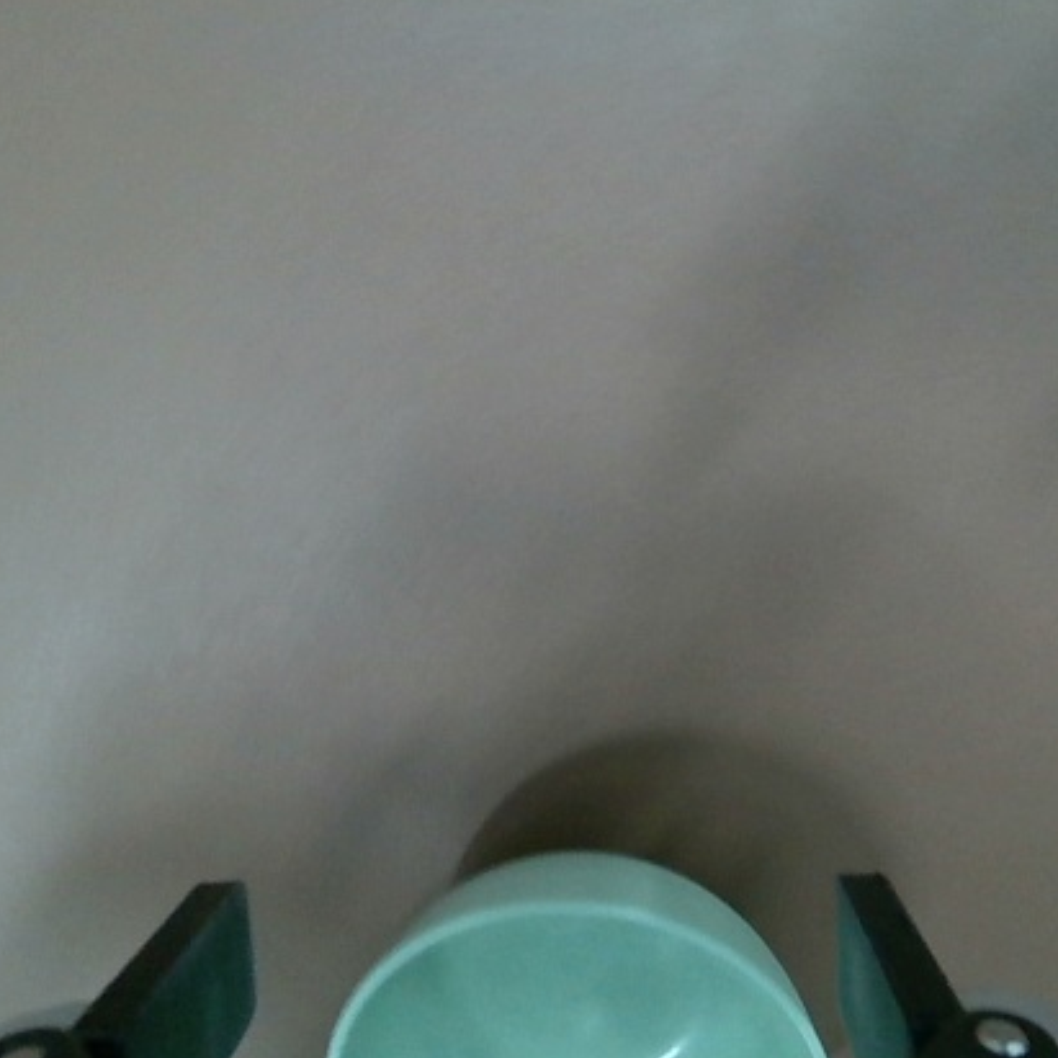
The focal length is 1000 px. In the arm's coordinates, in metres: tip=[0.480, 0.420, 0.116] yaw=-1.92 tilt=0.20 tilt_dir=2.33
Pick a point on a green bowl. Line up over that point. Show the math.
Green bowl: at (575, 997)
Spot straight below the gripper: (609, 615)
Gap right in the image ≈ -0.009 m
Gap up in the image ≈ -0.107 m
Image right, in the arm's axes = (cos(yaw), sin(yaw)) = (cos(-1.92), sin(-1.92)) = (-0.342, -0.940)
Image up, in the arm's axes = (-sin(yaw), cos(yaw)) = (0.940, -0.342)
Move = gap right × image right + gap up × image up = -0.009 × (-0.342, -0.940) + (-0.107) × (0.940, -0.342) = (-0.098, 0.045) m
Goal = tip + move = (0.480, 0.420) + (-0.098, 0.045) = (0.382, 0.465) m
Length of the move = √((-0.098)² + 0.045²) = 0.108 m
Lined up already (within 0.02 m)? 0.108 ≥ 0.02, so no
